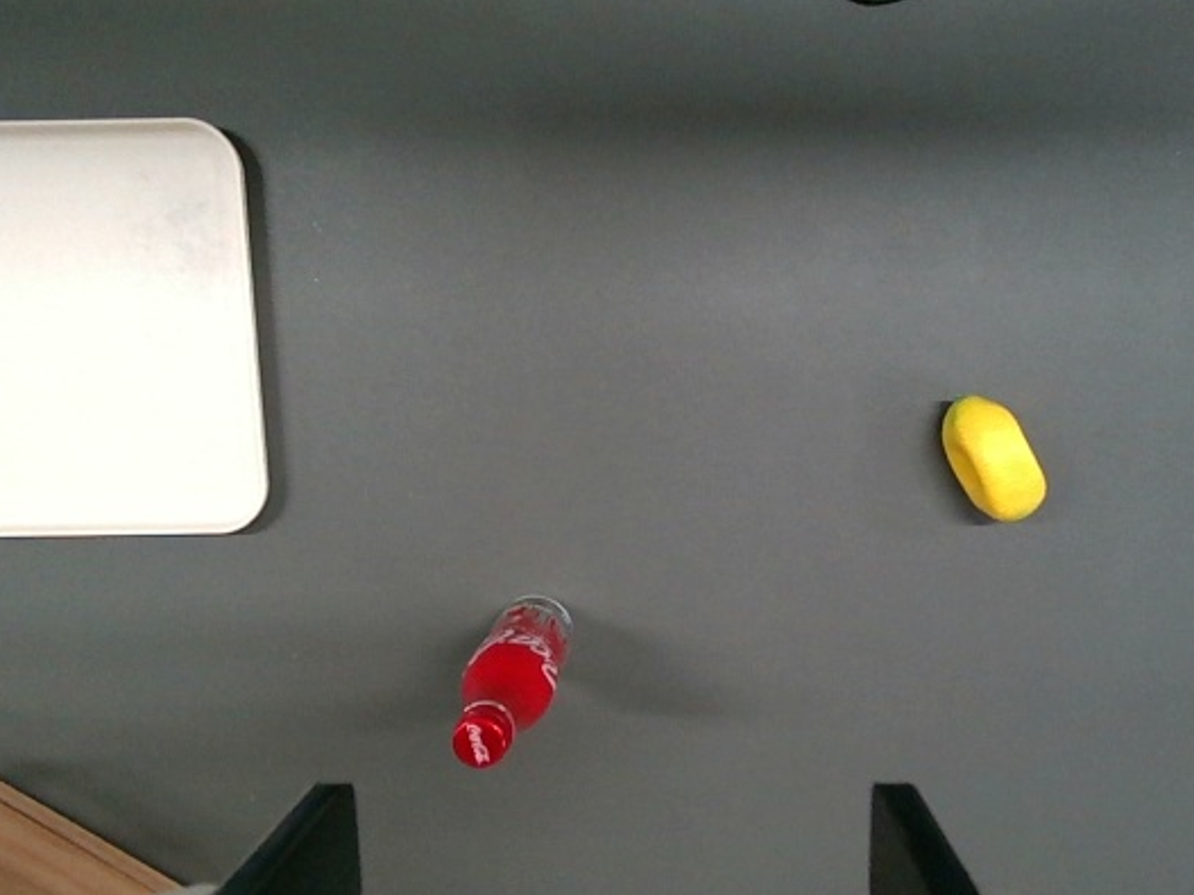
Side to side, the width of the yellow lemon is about 5 cm.
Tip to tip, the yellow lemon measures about 9 cm.
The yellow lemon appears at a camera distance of 54 cm.
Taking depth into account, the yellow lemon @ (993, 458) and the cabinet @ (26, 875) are 69 cm apart.
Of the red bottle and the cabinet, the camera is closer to the red bottle.
